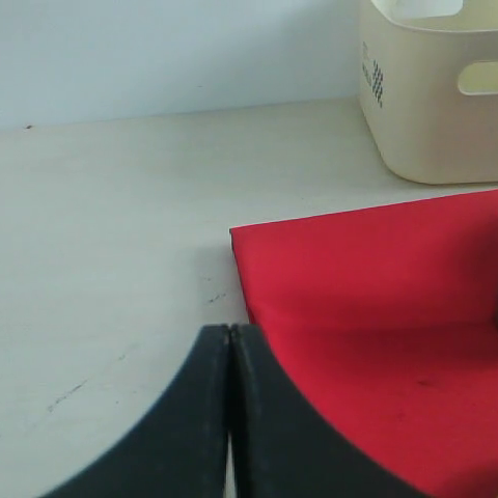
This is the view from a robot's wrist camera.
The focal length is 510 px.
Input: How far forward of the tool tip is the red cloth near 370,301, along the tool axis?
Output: 208mm
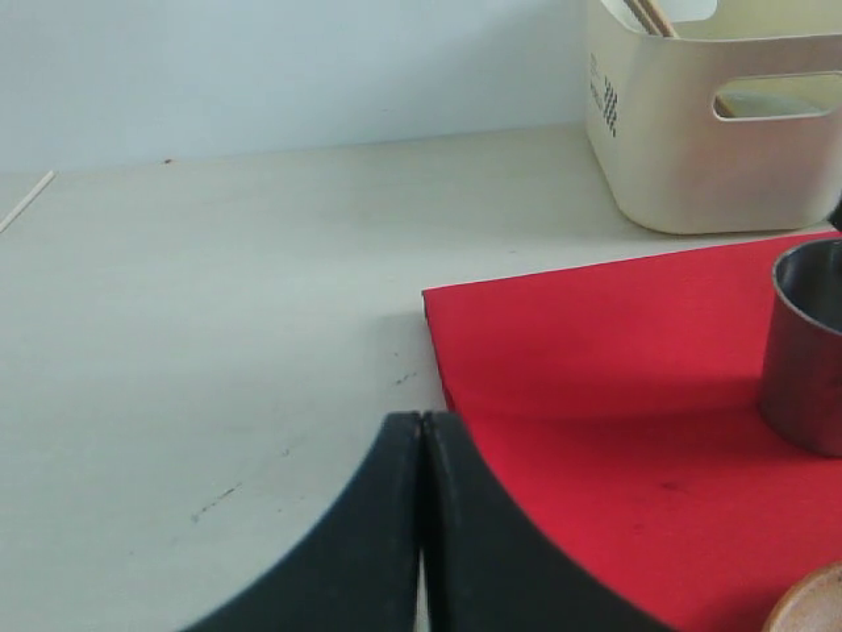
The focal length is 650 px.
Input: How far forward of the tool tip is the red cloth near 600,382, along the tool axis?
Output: 207mm
